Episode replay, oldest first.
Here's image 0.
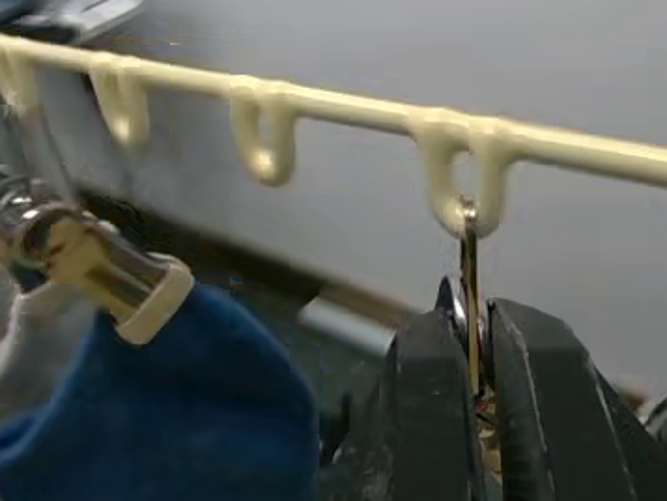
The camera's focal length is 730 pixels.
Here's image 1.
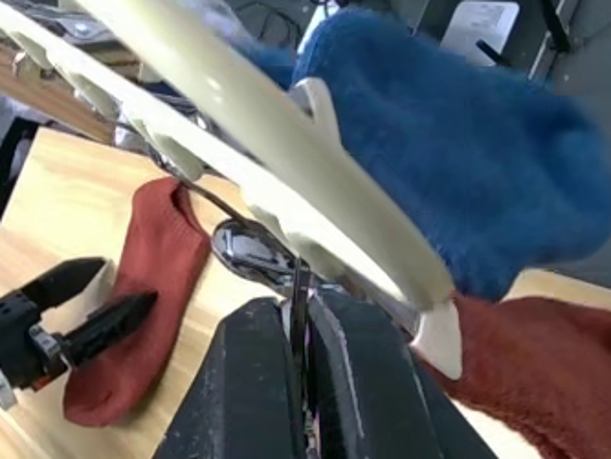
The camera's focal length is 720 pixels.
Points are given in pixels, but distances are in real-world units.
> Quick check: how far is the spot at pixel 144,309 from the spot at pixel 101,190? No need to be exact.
Roughly 14 centimeters
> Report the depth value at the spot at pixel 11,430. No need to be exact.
Roughly 56 centimeters
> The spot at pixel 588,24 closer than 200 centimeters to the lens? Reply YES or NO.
YES
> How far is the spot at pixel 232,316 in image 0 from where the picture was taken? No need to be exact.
Roughly 20 centimeters
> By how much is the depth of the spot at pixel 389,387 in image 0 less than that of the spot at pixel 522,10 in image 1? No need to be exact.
100 centimeters
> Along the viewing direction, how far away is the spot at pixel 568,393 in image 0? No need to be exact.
Roughly 7 centimeters
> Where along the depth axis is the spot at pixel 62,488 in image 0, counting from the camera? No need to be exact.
Roughly 21 centimeters
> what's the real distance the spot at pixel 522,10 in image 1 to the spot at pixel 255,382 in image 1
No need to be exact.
Roughly 111 centimeters
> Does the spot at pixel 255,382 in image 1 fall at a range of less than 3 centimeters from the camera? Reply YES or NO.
NO
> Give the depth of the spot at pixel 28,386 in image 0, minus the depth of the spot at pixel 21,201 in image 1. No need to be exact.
-45 centimeters
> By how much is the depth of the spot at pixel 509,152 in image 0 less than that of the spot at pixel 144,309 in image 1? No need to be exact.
40 centimeters
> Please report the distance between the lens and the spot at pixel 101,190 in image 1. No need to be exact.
Roughly 60 centimeters
